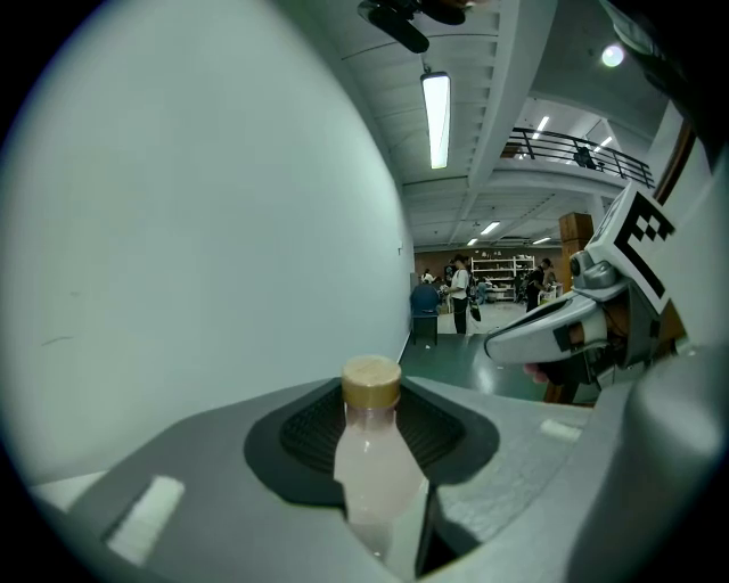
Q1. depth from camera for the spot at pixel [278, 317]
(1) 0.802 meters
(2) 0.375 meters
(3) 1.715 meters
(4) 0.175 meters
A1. 2

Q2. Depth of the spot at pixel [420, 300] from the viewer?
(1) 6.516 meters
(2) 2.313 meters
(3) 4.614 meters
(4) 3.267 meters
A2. 2

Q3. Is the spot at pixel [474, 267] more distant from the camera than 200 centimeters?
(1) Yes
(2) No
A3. 1

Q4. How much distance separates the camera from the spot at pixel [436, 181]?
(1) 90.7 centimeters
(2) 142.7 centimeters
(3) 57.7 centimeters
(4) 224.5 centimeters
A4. 4

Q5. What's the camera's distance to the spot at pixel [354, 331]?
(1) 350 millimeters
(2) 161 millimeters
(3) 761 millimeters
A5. 3

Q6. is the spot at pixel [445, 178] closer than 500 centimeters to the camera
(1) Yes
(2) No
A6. 1

